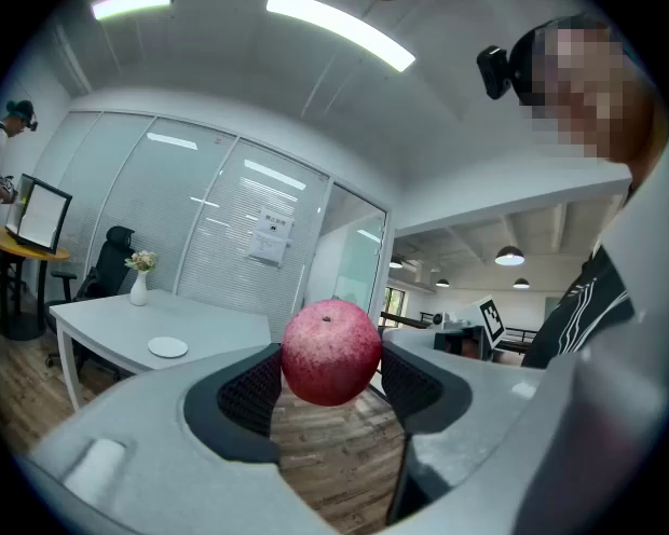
Prompt: Point to an apple.
Response: column 331, row 353

